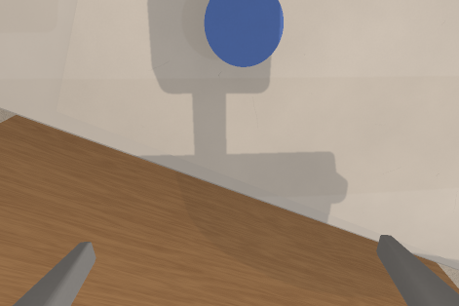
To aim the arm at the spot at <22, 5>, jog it 109 mm to the left and 68 mm up.
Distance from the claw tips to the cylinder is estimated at 106 mm.
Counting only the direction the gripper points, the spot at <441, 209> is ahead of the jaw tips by 119 mm.
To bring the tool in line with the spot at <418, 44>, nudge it right.
